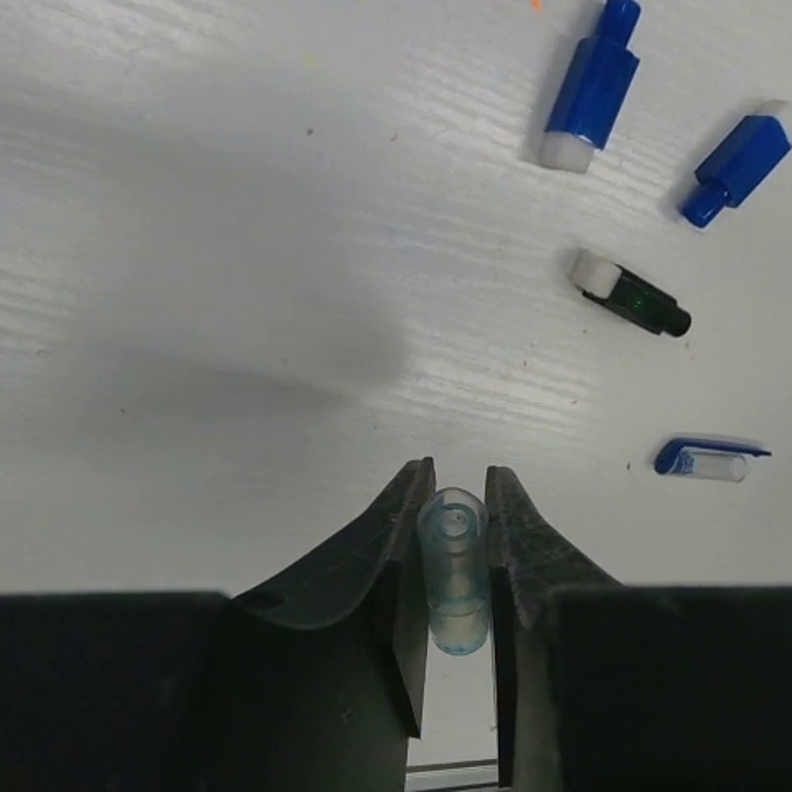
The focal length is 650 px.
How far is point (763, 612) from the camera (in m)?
0.033
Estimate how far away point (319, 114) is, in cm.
14.1
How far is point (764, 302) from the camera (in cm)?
21.2
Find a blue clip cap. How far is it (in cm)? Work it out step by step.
Location: (740, 164)
Endpoints: (720, 145), (760, 183)
Size in pixels = sqrt((760 - 720)^2 + (183 - 145)^2) = 55 px
Real size ≈ 1.5 cm
Depth = focal length * real size / size in pixels = 650 * 1.5 / 55 = 17.7 cm
